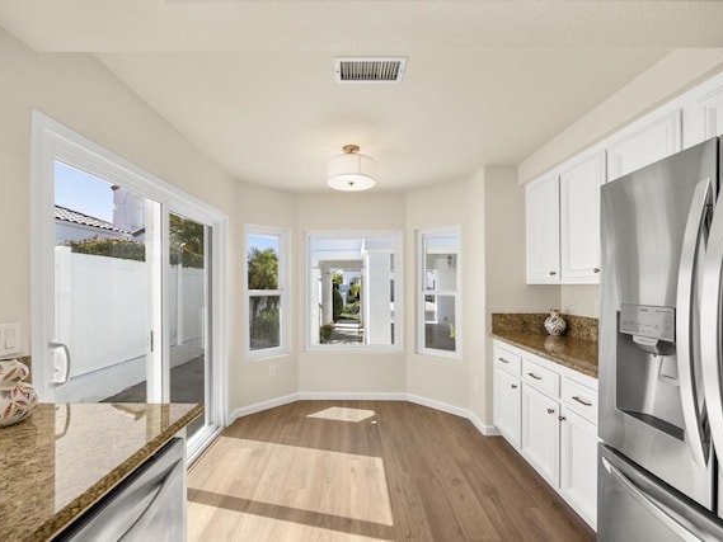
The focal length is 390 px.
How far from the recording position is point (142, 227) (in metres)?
2.41

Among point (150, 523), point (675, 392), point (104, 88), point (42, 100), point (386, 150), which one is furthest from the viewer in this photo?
point (386, 150)

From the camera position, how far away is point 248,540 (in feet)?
6.78

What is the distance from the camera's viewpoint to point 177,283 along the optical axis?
9.42 feet

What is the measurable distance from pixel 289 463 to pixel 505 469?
1.59m

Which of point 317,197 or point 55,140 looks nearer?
point 55,140

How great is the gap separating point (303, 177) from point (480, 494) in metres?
2.98

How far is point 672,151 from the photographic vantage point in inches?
75.6

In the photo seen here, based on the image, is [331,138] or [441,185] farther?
[441,185]

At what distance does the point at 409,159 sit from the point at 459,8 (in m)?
2.11

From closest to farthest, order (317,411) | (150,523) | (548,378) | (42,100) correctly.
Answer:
1. (150,523)
2. (42,100)
3. (548,378)
4. (317,411)

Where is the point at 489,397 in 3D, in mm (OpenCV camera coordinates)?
(1150, 1142, 3560)

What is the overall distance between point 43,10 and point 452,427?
12.7 feet

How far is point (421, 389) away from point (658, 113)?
10.8ft

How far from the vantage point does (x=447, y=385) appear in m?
4.15

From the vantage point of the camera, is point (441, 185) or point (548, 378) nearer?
point (548, 378)

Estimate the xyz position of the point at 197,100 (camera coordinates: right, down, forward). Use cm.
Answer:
(-95, -98, 224)

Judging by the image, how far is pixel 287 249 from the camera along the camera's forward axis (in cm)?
443

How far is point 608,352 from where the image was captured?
5.03 ft

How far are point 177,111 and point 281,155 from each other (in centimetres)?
95

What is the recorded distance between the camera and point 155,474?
1046mm

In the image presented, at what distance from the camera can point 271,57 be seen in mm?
1820

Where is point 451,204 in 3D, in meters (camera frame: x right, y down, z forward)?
(0.94, -0.69, 4.12)
